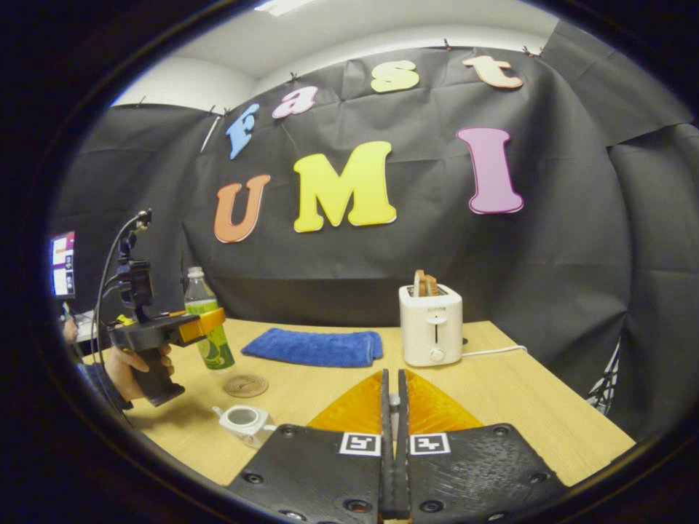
Give an estimate of the distance between pixel [507, 146] and pixel [418, 208].
a: 57.8 centimeters
b: 34.0 centimeters
c: 20.0 centimeters
d: 98.4 centimeters
Answer:
b
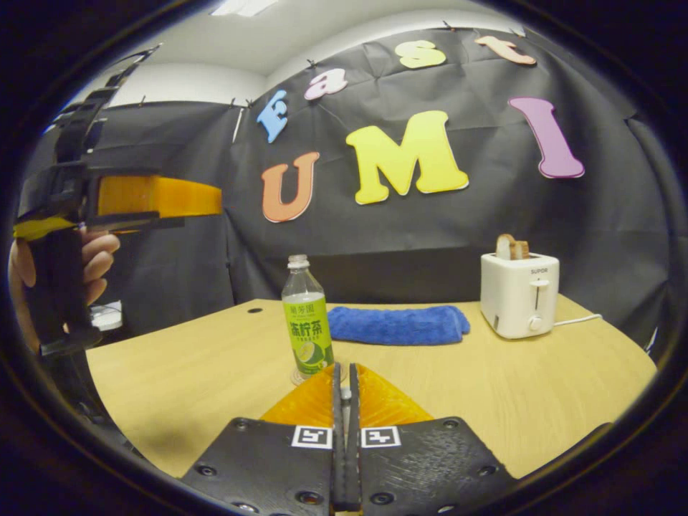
Give an estimate of the distance between pixel [429, 379] and pixel [294, 179].
a: 150.6 centimeters
b: 83.5 centimeters
Answer:
b
